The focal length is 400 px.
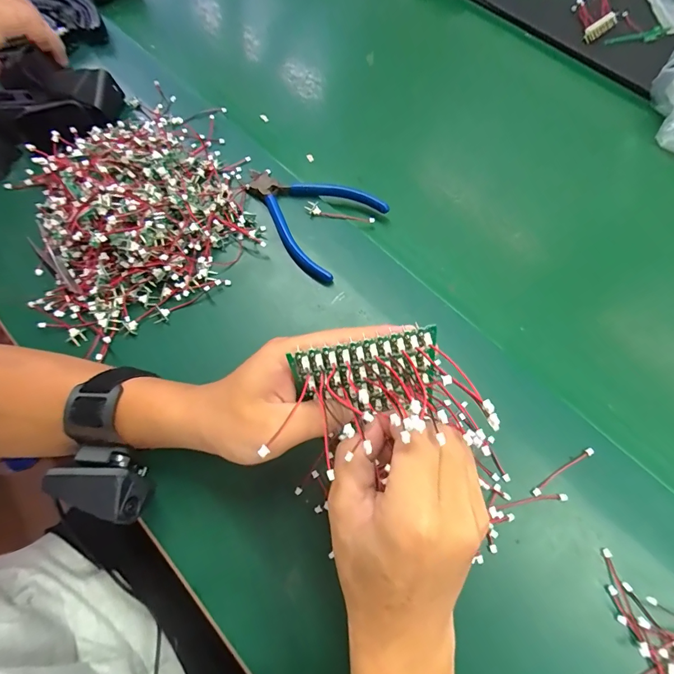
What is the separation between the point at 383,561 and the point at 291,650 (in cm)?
13.3

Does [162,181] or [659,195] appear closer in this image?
[162,181]

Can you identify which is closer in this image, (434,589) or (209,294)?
(434,589)

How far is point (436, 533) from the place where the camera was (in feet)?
0.556

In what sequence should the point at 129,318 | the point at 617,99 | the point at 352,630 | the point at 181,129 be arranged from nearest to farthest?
1. the point at 352,630
2. the point at 129,318
3. the point at 181,129
4. the point at 617,99

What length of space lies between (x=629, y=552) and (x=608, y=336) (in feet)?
1.282

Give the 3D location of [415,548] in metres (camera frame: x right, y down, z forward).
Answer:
(0.033, 0.090, 0.169)

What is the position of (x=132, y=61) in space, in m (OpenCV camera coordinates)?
(-0.244, -0.329, 0.476)

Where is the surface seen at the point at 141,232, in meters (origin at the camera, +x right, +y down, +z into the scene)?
(-0.160, -0.086, 0.327)

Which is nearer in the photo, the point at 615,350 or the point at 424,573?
the point at 424,573

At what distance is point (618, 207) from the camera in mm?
532

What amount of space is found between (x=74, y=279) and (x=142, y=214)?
93mm

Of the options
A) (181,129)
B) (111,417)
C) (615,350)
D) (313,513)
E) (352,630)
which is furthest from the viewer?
(615,350)

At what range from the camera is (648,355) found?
550 mm

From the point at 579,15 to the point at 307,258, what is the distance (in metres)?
0.530

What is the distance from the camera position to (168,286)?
1.152 feet

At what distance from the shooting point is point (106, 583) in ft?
1.306

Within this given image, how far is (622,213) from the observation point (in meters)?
0.531

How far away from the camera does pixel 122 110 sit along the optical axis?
0.449 m

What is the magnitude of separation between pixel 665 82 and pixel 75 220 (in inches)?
25.08

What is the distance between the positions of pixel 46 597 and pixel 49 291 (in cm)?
28.7

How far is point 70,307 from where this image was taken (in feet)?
1.131

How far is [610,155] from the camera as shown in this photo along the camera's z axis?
51.7cm
